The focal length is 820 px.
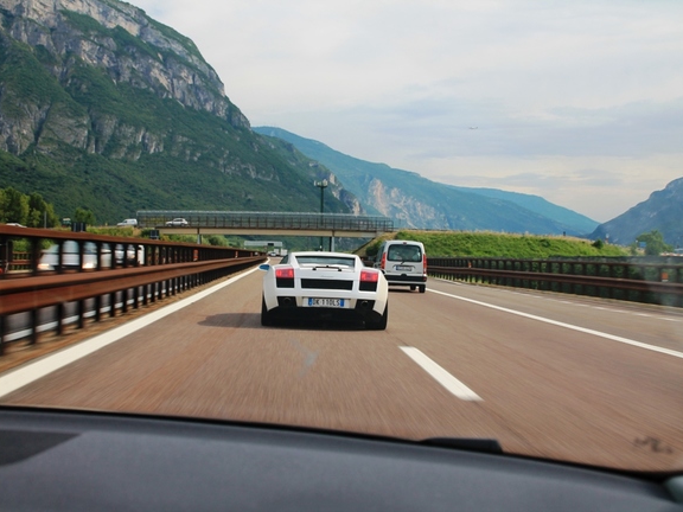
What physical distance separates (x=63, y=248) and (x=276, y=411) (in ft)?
21.1

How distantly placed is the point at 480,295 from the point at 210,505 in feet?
72.7

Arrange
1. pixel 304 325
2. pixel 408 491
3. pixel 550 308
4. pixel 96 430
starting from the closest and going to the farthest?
pixel 408 491 → pixel 96 430 → pixel 304 325 → pixel 550 308

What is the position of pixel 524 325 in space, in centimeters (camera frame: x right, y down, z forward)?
(306, 116, 1364)

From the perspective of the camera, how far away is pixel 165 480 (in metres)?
2.65

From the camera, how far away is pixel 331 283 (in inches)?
452

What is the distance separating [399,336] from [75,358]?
181 inches

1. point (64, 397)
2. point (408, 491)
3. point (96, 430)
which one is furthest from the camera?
point (64, 397)

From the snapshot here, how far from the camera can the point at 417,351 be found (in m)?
9.29

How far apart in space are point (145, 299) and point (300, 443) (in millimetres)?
12774

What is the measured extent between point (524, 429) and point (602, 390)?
2210mm

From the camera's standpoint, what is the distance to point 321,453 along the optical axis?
297cm

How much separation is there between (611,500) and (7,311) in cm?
614

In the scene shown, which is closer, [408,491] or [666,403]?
[408,491]

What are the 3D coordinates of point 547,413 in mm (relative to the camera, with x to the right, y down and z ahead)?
(1440, 1100, 5718)

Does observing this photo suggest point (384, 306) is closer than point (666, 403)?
No

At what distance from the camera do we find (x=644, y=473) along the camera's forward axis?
310 cm

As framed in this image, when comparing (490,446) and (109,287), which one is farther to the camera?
(109,287)

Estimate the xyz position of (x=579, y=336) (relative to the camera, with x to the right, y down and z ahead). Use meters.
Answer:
(3.48, 1.17, 11.98)

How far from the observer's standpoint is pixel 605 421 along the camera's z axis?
5462 millimetres

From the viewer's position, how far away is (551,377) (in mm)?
7659

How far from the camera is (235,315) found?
1350 cm

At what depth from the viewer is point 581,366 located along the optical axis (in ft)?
28.0
